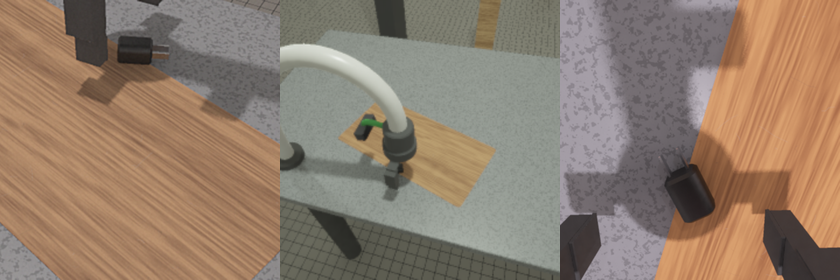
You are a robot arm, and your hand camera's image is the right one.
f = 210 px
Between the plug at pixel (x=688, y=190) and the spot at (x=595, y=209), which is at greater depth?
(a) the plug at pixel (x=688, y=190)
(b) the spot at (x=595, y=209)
b
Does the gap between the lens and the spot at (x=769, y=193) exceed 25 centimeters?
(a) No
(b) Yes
a
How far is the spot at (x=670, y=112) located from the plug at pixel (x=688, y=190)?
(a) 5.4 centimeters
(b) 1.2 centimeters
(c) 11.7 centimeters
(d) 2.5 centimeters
a
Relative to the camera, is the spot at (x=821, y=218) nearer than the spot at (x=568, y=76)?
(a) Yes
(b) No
b
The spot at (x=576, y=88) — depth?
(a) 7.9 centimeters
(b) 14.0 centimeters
b
